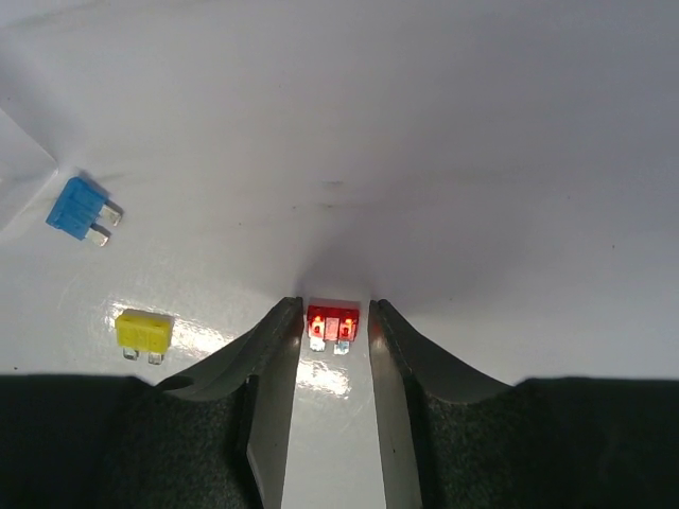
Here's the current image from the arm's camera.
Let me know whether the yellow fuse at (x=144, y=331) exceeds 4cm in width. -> no
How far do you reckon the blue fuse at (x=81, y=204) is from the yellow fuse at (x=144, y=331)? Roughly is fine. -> 5cm
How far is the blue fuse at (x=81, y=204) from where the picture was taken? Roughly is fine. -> 14cm
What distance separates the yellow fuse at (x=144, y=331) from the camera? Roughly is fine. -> 15cm
